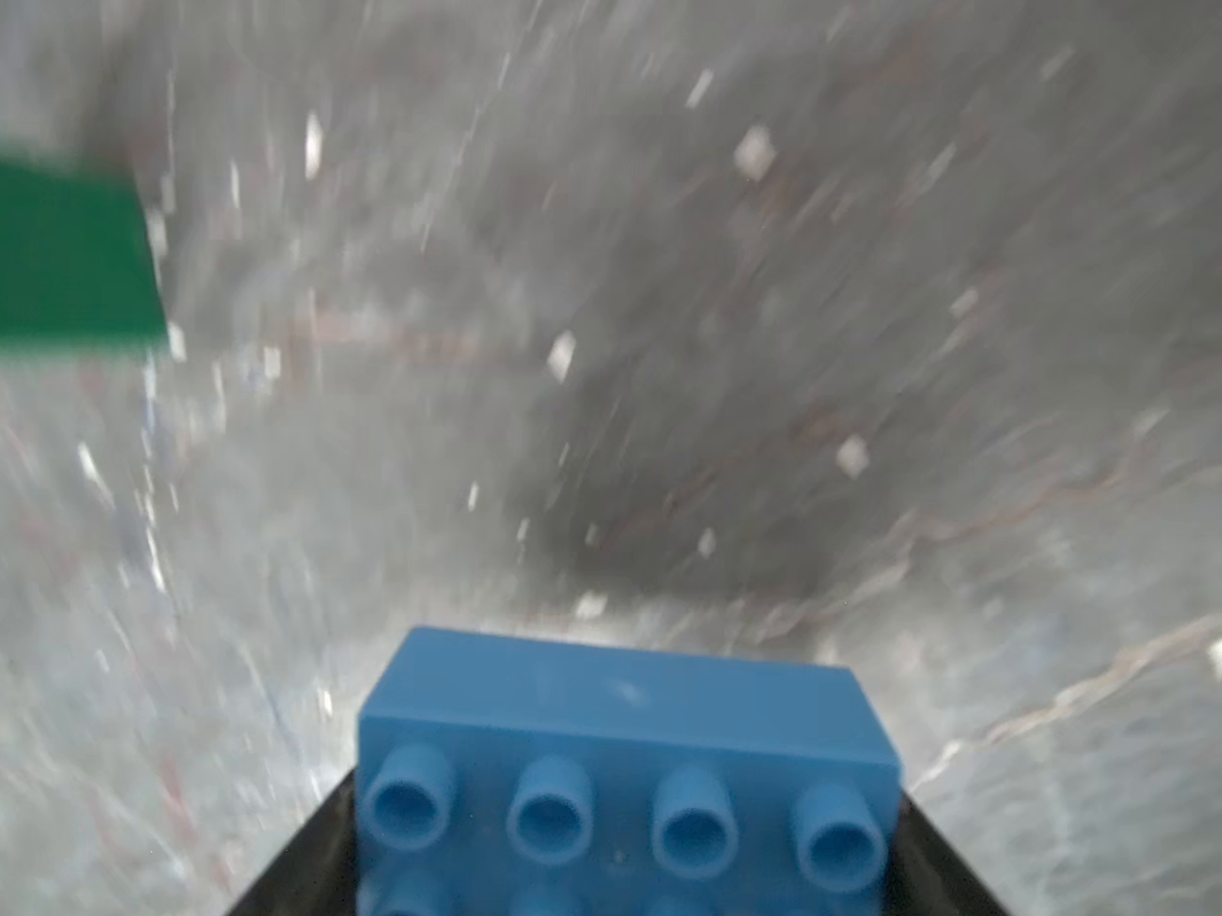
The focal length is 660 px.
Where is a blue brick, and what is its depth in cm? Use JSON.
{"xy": [619, 810], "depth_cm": 7.3}
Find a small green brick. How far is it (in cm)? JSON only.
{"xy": [3, 250], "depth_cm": 10.4}
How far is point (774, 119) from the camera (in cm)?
12.1
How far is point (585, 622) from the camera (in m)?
0.14
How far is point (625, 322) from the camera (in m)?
0.13
